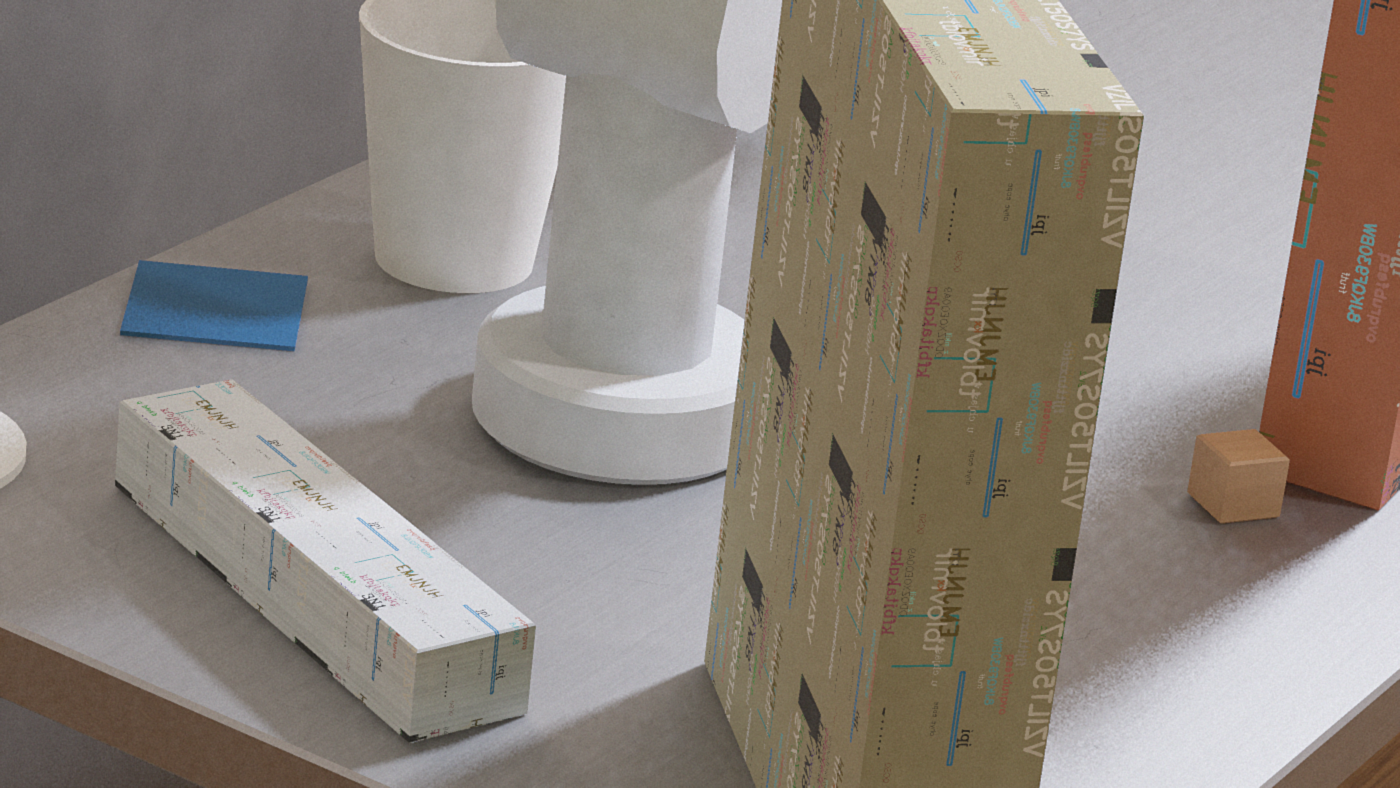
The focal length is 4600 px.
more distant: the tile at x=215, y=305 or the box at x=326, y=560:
tile
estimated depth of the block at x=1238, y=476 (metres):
1.70
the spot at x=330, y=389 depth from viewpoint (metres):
1.73
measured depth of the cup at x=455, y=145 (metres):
1.78
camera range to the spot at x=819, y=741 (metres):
1.41
